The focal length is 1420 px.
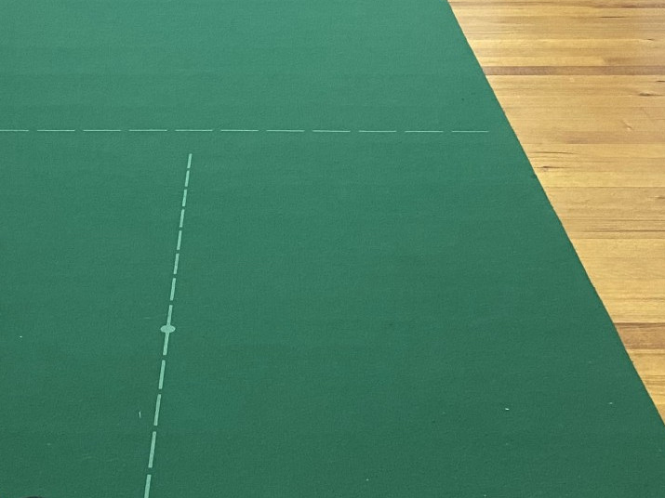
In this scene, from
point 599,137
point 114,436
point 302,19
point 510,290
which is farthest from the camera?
point 302,19

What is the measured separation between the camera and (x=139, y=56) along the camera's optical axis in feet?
15.5

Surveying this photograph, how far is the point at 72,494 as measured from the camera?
239 cm

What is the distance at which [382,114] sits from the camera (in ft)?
13.8

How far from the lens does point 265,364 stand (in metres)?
2.81

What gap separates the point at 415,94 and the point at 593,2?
1464 mm

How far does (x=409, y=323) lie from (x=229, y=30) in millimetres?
2304

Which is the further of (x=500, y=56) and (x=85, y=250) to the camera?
(x=500, y=56)

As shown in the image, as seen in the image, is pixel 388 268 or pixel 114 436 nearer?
pixel 114 436

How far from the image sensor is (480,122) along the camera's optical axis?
4194 mm

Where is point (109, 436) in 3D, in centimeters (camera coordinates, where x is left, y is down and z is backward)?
(40, 34, -256)

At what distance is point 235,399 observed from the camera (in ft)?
8.83

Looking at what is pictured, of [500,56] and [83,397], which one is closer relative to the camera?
[83,397]

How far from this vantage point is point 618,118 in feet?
14.0

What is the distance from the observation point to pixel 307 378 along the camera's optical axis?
277cm

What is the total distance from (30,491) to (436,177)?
1.69 m

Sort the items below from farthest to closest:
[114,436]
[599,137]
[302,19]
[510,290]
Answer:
[302,19] > [599,137] > [510,290] > [114,436]

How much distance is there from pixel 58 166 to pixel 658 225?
1.55 m

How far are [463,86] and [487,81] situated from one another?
107mm

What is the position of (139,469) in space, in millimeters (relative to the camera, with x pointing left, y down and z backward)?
(333, 379, -2466)

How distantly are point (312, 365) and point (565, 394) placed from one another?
0.48 m

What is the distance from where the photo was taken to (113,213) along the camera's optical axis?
11.4ft

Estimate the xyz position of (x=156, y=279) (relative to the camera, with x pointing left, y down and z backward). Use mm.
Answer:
(391, 67, -3151)
